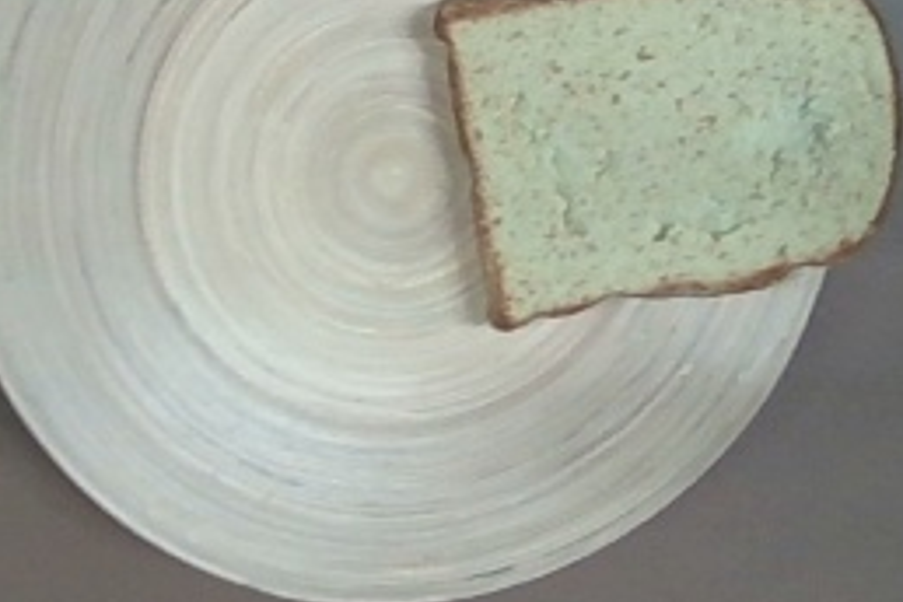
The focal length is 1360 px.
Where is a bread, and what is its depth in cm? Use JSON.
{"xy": [673, 131], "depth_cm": 45.2}
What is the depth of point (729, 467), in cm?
53.0
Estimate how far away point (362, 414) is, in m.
0.49
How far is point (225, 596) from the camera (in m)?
0.51
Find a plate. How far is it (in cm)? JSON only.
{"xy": [215, 250], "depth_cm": 47.5}
